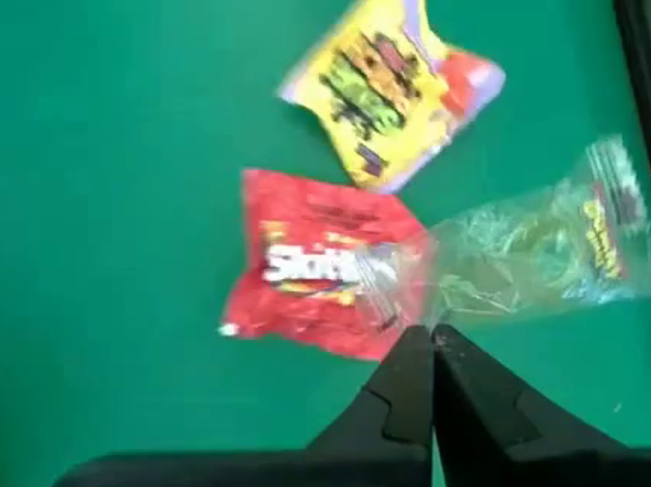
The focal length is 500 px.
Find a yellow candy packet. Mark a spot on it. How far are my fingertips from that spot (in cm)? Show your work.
Where the fingertips would meet: at (426, 354), depth ≈ 10.9 cm
Yellow candy packet: at (395, 90), depth ≈ 19.3 cm
Forward = object depth - fingertip depth = 19.3 - 10.9 = 8.4 cm
Right of the fingertips ≈ -0.4 cm
Down from the fingertips ≈ -8.9 cm
Straight-line distance = sqrt(forward^2 + right^2 + down^2) = sqrt(8.4^2 + (-0.4)^2 + (-8.9)^2) = 12.2 cm
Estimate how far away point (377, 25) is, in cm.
18.2
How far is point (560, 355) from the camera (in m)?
0.226
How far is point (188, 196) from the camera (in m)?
0.201
